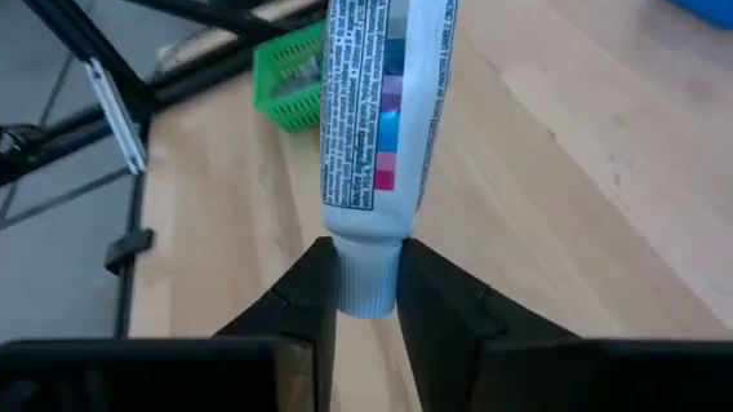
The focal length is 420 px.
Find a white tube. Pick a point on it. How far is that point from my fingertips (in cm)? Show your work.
Where the fingertips would meet: at (363, 256), depth ≈ 10.9 cm
White tube: at (392, 13), depth ≈ 8.2 cm
Ahead = object depth − fingertip depth = 8.2 − 10.9 = -2.7 cm
Right of the fingertips ≈ 0.3 cm
Down from the fingertips ≈ -5.2 cm
Total distance = √(ahead² + right² + down²) = √((-2.7)² + 0.3² + (-5.2)²) = 5.9 cm
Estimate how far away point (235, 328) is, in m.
0.062
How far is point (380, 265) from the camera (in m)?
0.098
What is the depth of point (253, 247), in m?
0.400
